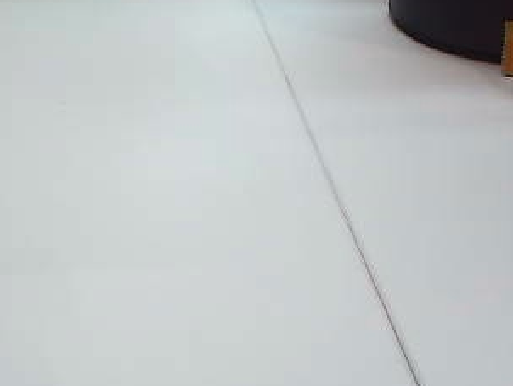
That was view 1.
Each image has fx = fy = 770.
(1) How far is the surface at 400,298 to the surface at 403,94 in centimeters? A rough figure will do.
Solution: 19 centimeters
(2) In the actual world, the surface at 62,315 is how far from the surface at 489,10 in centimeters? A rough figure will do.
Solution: 36 centimeters
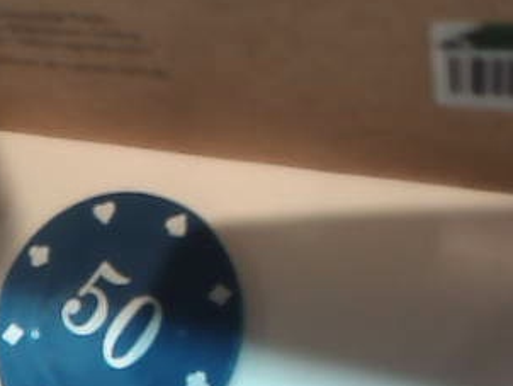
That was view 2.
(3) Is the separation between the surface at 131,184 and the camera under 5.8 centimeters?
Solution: no
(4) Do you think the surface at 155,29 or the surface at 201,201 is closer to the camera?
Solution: the surface at 155,29
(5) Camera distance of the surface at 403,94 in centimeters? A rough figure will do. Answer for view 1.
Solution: 50 centimeters
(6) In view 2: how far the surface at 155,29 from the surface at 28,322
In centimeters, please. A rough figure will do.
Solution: 5 centimeters
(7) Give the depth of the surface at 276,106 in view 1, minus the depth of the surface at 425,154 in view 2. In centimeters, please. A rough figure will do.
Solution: 37 centimeters
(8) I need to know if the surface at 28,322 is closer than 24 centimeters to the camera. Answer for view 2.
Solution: yes
